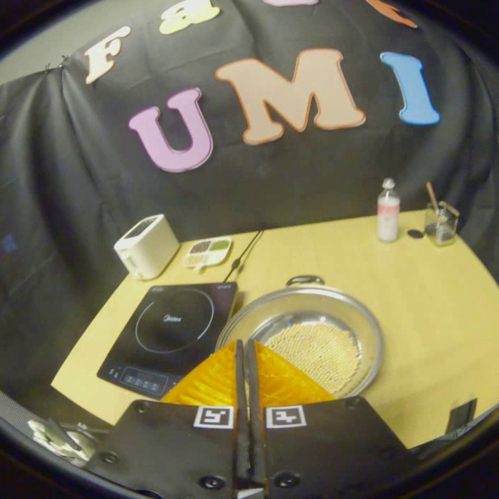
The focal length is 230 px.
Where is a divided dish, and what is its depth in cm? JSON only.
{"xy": [207, 252], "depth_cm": 72.0}
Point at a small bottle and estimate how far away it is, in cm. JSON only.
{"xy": [388, 211], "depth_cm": 51.4}
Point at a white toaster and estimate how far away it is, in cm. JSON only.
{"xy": [146, 245], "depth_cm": 68.2}
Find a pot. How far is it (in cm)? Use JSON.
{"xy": [305, 337], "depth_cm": 38.6}
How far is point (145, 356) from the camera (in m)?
0.361
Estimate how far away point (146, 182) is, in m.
0.707
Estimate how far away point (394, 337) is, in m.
0.323
